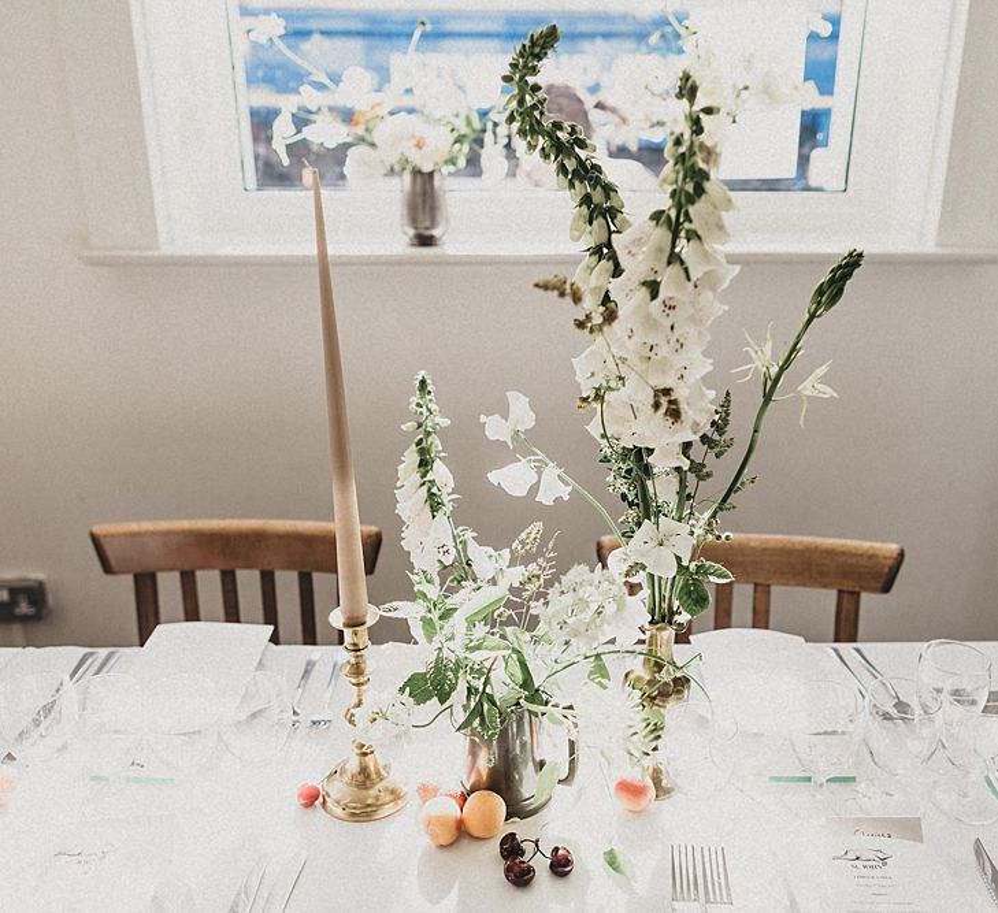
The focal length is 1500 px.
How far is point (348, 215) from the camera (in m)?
1.775
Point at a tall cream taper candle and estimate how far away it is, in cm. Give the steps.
Position in the image: (340, 434)
Edge pixels: (311, 167), (356, 623)
Apparent size = √((356 − 311)² + (623 − 167)²) = 458 px
Physical size ≈ 33.4 cm
Distance = focal length × physical size / apparent size = 1500 × 33.4 / 458 = 109.4 cm
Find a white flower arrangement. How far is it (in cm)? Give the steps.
Position in the image: (653, 334)
Edge pixels: (674, 622), (678, 26)
Apparent size = √((678 − 674)² + (622 − 26)²) = 596 px
Physical size ≈ 39.8 cm
Distance = focal length × physical size / apparent size = 1500 × 39.8 / 596 = 100.2 cm
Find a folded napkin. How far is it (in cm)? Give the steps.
Position in the image: (204, 656)
Edge pixels: (136, 657), (262, 654)
Apparent size = √((262 − 136)² + (657 − 654)²) = 126 px
Physical size ≈ 11.3 cm
Distance = focal length × physical size / apparent size = 1500 × 11.3 / 126 = 134.5 cm
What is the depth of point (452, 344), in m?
1.712
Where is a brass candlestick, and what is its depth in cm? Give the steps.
Position in the image: (363, 765)
Edge pixels: (363, 820), (368, 607)
Apparent size = √((368 − 363)² + (820 − 607)²) = 213 px
Physical size ≈ 16.4 cm
Distance = focal length × physical size / apparent size = 1500 × 16.4 / 213 = 115.5 cm
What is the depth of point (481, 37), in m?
1.722
